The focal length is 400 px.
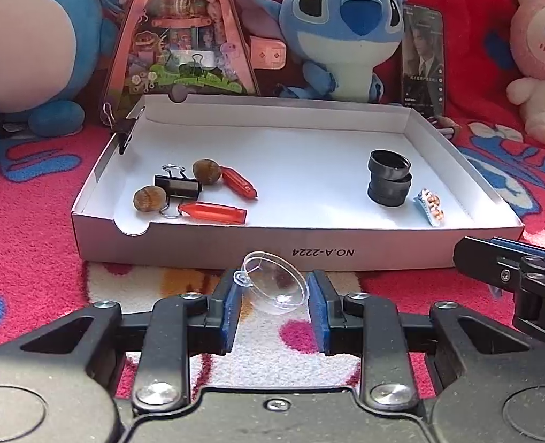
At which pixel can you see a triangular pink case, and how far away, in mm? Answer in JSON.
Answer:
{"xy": [184, 5], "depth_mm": 361}

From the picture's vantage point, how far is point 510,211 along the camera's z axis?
0.26 metres

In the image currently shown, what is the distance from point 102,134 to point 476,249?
0.36 metres

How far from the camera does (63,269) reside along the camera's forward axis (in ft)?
0.73

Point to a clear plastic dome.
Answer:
(275, 282)

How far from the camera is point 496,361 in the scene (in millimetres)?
66

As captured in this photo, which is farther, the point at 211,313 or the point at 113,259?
the point at 113,259

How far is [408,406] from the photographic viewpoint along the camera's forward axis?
59mm

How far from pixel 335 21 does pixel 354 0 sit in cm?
3.1

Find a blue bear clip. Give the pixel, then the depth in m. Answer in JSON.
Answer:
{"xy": [430, 206], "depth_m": 0.300}

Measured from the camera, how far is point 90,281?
0.718 feet

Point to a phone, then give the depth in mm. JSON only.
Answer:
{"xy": [424, 59], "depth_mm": 496}

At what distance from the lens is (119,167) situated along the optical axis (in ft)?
0.99

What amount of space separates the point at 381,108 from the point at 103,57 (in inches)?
12.33

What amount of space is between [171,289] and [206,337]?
0.13 metres

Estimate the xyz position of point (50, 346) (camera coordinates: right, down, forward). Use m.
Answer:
(-0.051, 0.030, 0.079)

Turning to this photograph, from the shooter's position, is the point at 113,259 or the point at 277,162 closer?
the point at 113,259

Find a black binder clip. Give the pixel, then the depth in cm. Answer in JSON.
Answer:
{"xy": [178, 185], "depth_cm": 28.4}

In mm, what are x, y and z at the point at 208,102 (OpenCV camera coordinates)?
(-67, -123, 402)

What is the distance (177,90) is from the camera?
0.40 metres

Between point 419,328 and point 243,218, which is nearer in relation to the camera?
point 419,328

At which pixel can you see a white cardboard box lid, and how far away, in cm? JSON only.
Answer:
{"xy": [296, 254], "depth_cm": 23.4}

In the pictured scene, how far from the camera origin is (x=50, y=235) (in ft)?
0.80
